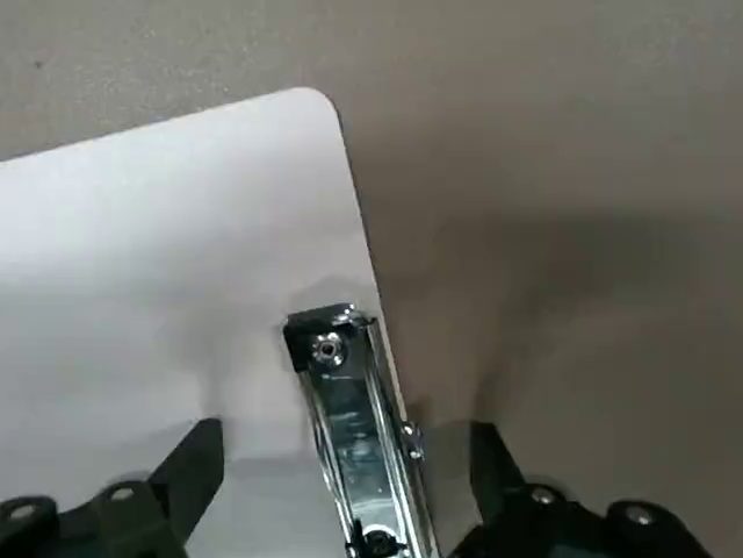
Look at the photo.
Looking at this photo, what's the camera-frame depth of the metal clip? 13.8 cm.
